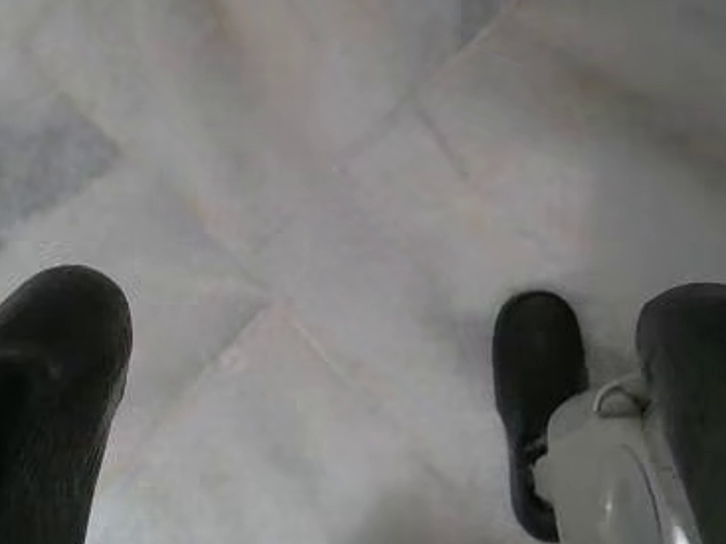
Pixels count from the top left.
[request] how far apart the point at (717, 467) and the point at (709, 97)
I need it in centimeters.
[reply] approximately 58.5 cm
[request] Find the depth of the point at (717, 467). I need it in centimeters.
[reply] approximately 8.5 cm
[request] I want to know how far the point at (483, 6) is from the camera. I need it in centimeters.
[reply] approximately 62.1 cm
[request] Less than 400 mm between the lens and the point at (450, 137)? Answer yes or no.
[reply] no
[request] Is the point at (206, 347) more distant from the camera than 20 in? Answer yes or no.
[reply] yes
